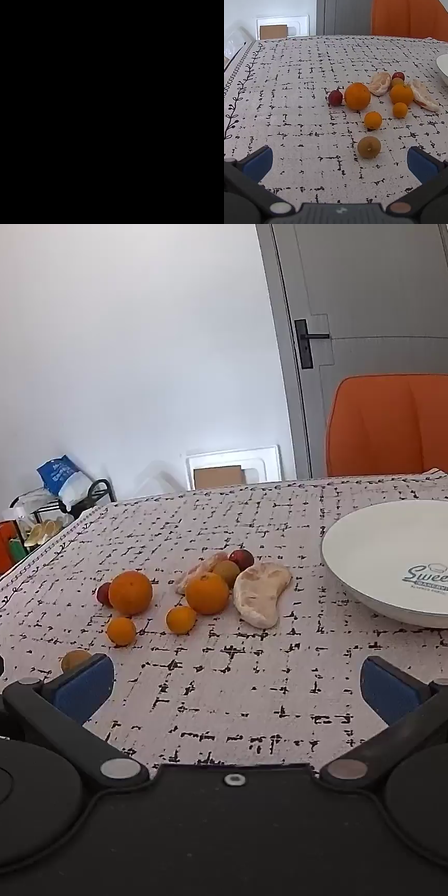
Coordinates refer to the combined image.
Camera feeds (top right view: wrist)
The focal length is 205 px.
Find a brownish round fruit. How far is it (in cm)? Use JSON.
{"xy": [369, 146], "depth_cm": 22.8}
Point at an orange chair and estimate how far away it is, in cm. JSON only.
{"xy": [411, 13], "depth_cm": 87.5}
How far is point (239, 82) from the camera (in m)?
0.358
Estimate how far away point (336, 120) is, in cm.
29.2
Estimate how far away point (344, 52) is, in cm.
48.5
